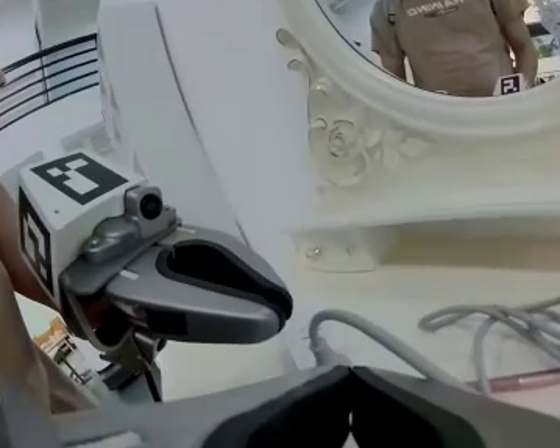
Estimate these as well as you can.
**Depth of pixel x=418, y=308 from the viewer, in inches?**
8.3

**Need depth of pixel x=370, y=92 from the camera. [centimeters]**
30.5

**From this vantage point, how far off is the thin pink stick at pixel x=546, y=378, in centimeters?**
7.2

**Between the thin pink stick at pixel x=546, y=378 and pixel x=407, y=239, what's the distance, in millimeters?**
293

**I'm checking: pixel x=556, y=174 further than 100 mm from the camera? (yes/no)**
yes

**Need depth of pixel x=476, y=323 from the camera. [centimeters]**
14.9

